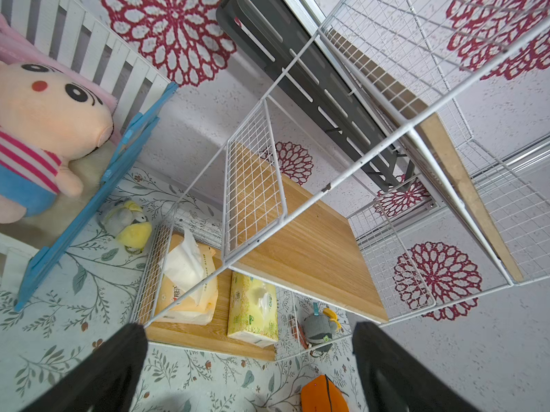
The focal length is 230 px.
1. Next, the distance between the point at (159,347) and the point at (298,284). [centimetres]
25.5 centimetres.
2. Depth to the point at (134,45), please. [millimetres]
371 millimetres.
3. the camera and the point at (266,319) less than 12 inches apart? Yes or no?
No.
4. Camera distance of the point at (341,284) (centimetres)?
32.3 centimetres.
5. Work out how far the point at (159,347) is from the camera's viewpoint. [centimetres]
34.4 centimetres.
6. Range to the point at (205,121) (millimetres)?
487 millimetres.
